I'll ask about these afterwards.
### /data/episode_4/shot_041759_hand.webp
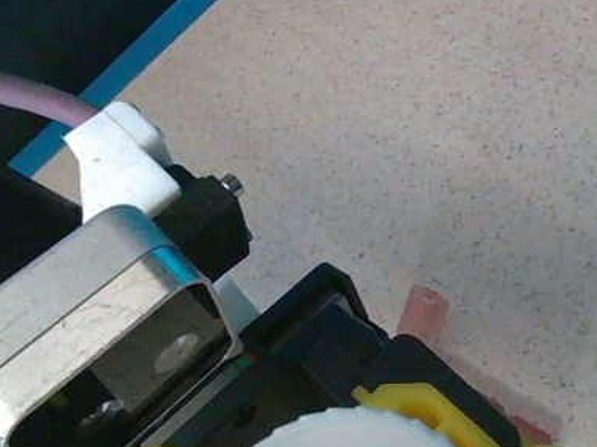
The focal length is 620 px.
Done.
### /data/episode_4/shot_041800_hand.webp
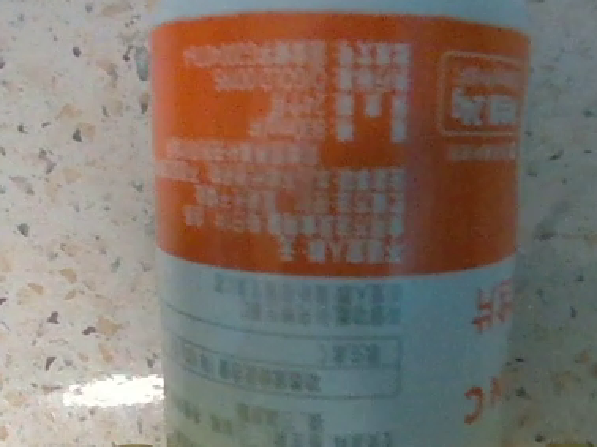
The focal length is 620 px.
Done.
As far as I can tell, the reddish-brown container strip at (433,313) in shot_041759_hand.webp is 15.9 in from the camera.
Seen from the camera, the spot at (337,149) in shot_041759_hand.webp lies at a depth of 20.7 in.
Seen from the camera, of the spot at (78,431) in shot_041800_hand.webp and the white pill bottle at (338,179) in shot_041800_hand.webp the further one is the spot at (78,431) in shot_041800_hand.webp.
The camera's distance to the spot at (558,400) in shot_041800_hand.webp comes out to 3.9 in.
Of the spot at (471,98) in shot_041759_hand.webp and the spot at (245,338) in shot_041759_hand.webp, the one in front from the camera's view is the spot at (245,338) in shot_041759_hand.webp.
